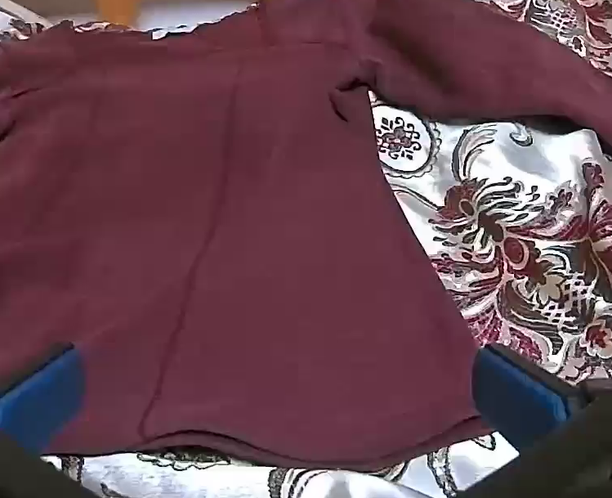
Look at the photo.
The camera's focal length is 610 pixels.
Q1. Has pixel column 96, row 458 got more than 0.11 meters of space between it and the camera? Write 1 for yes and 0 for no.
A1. 1

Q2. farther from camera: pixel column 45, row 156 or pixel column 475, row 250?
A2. pixel column 45, row 156

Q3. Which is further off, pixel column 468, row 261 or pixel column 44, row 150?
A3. pixel column 44, row 150

